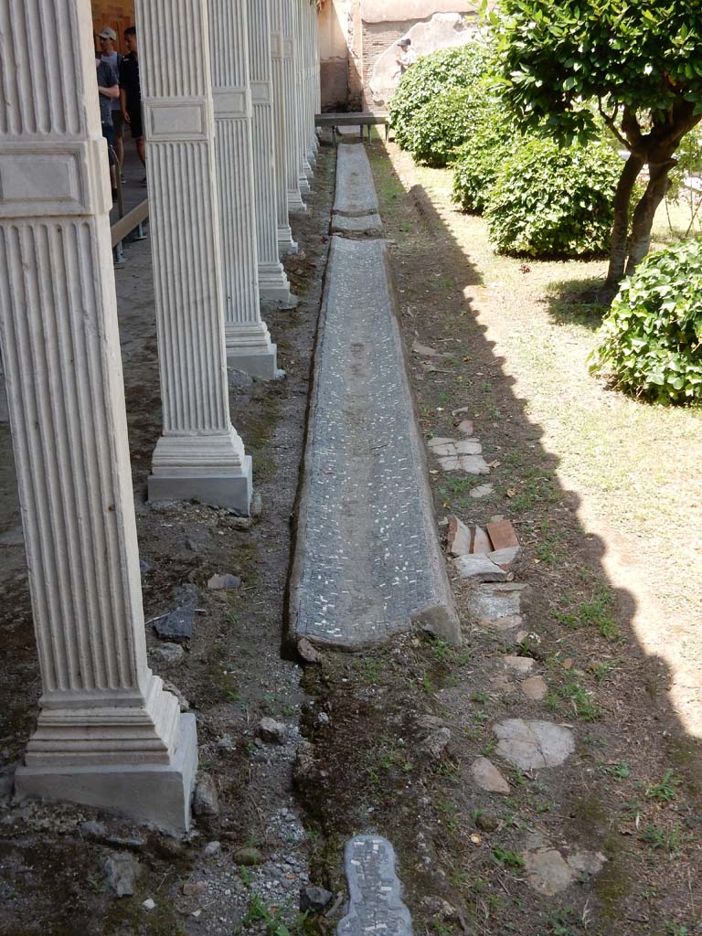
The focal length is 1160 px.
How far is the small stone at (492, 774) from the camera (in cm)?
261.3
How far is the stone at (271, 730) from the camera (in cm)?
271.7
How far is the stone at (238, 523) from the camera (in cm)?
397.5
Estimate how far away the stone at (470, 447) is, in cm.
470.0
